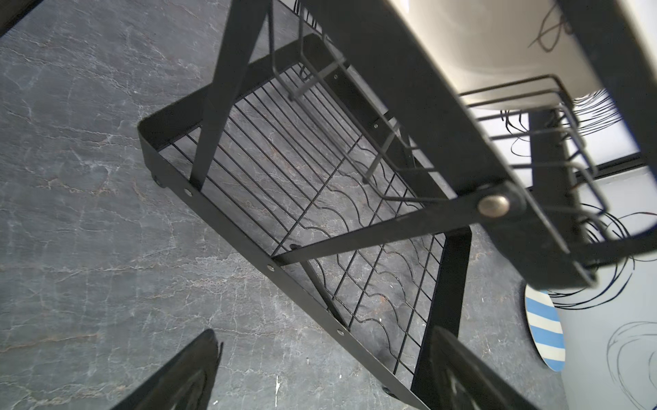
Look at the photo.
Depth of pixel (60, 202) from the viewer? ~19.6cm
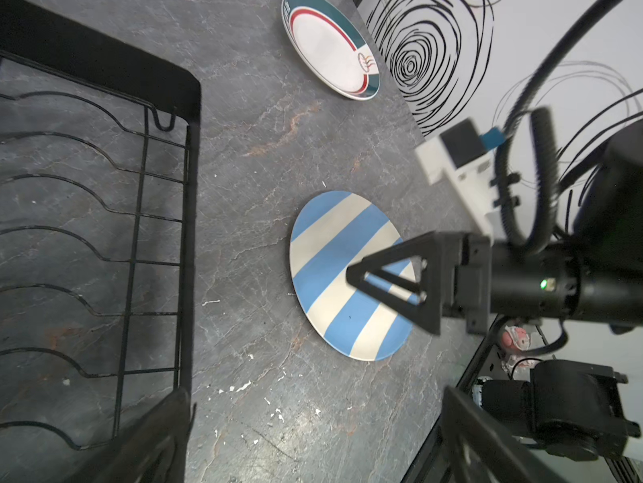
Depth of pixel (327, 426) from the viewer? ~26.0cm
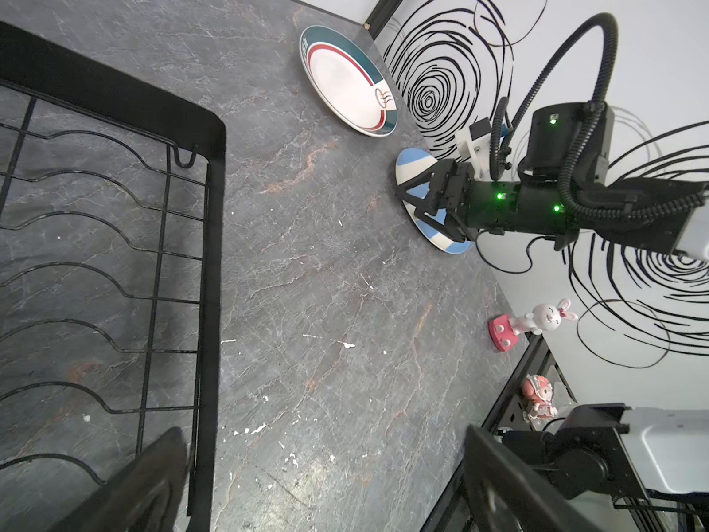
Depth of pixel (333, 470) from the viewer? ~27.2cm
